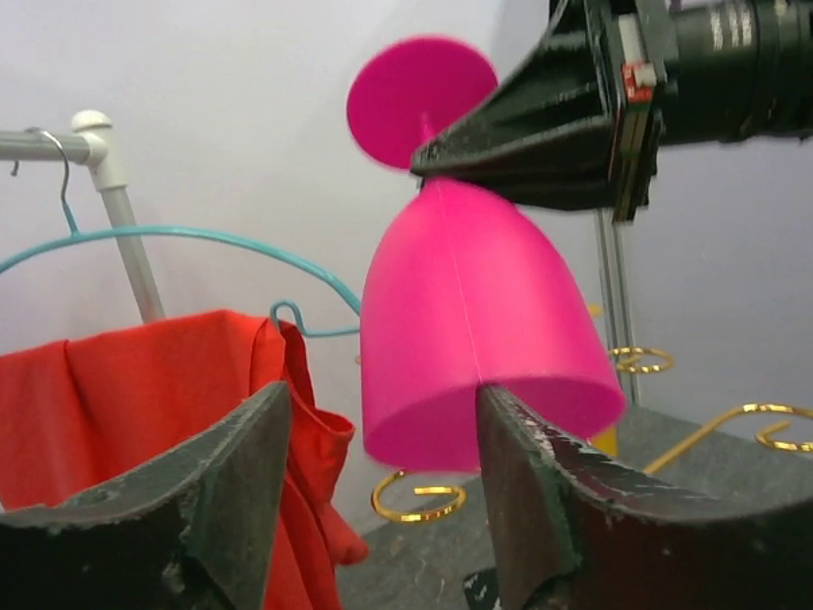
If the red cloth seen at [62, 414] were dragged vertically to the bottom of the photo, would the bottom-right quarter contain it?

no

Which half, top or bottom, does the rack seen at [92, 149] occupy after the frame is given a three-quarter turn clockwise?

bottom

